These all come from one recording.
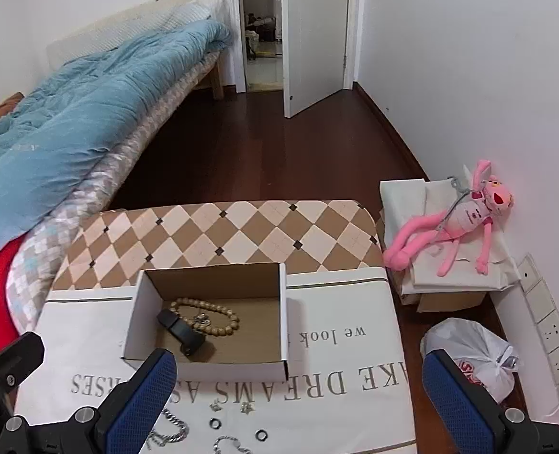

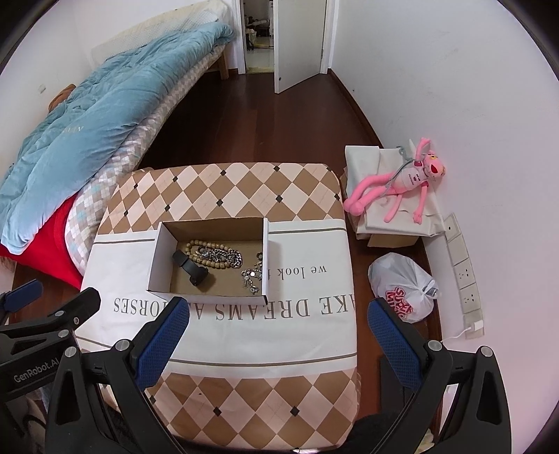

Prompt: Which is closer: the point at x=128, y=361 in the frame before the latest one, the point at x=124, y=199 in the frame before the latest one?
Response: The point at x=128, y=361 in the frame before the latest one.

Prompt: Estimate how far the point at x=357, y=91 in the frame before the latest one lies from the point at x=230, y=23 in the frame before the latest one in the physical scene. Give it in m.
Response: 1.13 metres.

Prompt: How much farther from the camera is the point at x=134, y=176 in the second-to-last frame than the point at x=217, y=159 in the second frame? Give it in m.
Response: 0.34 metres.

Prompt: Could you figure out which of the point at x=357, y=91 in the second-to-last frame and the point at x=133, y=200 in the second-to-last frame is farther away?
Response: The point at x=357, y=91 in the second-to-last frame.

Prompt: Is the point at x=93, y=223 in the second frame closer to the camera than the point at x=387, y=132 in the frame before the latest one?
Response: Yes.

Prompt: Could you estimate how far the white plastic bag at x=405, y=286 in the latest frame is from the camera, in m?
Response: 0.62 metres.

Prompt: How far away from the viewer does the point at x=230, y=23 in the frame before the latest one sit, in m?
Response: 1.79 metres.

